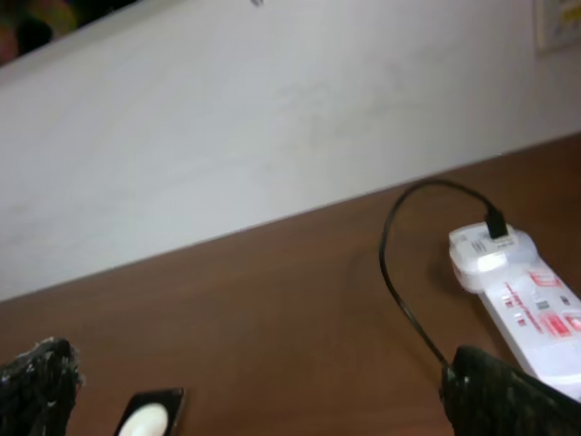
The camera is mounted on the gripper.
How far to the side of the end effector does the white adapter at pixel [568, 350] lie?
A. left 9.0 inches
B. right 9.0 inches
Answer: B.
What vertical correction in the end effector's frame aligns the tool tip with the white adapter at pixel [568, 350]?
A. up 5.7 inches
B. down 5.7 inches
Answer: B.
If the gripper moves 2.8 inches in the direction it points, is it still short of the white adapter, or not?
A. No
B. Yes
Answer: B.
